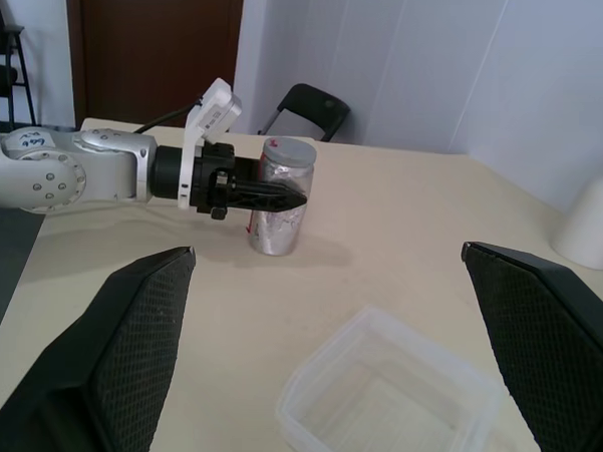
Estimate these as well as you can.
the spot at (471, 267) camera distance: 9.9 cm
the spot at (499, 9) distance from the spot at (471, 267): 96.2 cm
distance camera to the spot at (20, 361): 24.1 cm
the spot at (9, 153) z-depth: 27.9 cm
